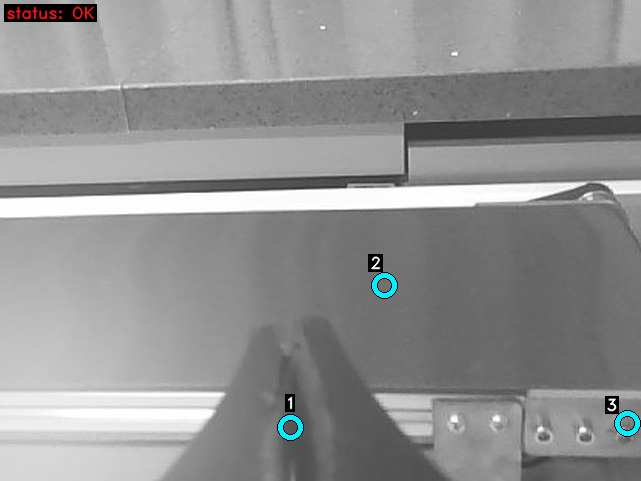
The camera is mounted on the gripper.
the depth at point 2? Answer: About 0.364 meters.
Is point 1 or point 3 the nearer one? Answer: I'd say point 1.
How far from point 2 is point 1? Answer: About 0.276 meters.
